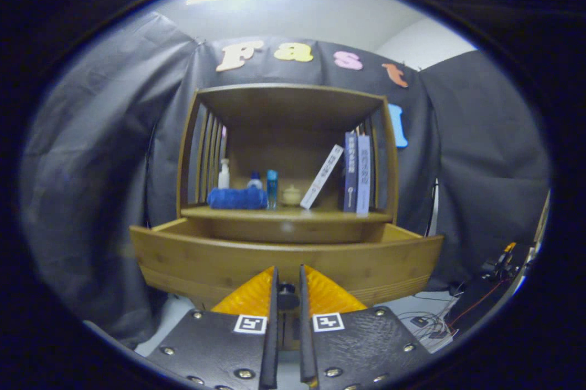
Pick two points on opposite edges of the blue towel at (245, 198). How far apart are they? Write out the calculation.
Physical size ≈ 17.2 cm
Edges: (207, 198), (267, 198)
Apparent size = 267 - 207 = 60 px
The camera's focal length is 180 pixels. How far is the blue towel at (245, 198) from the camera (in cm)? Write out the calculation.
Depth = focal length * physical size / apparent size = 180 * 17.2 / 60 = 51.6 cm
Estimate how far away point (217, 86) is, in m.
0.724
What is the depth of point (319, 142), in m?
0.743
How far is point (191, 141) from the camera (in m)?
0.404
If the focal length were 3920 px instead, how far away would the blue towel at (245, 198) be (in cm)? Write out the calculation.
Depth = focal length * physical size / apparent size = 3920 * 17.2 / 60 = 1123.7 cm
